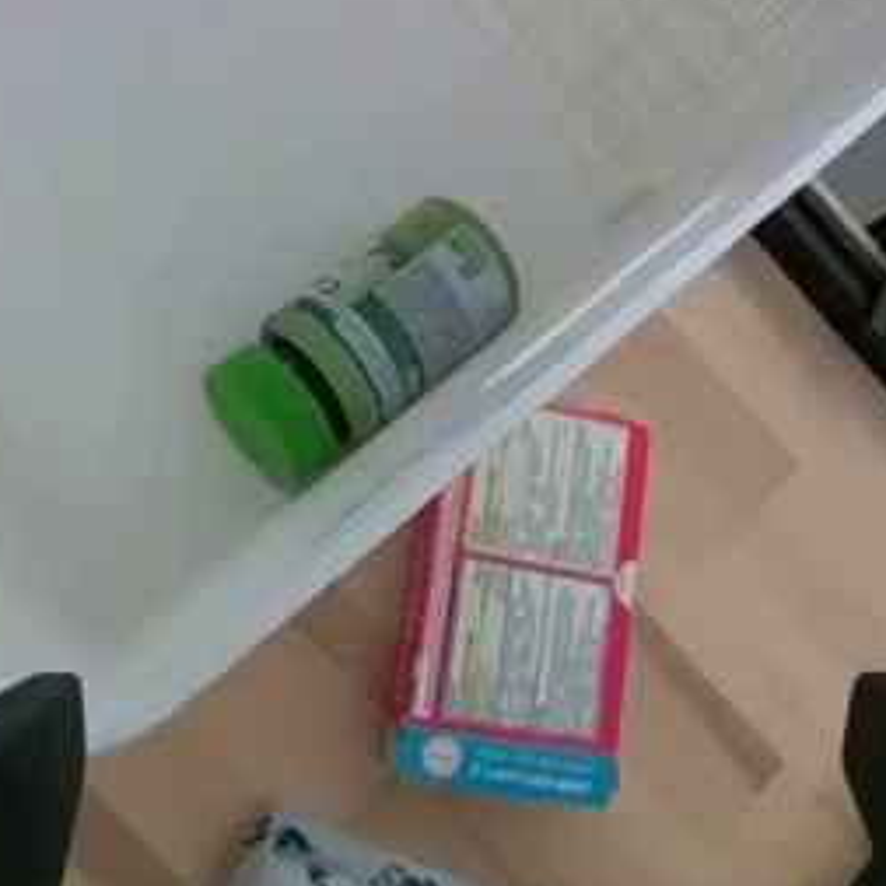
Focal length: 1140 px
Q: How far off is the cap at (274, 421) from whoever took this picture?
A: Roughly 33.5 centimeters from the viewpoint.
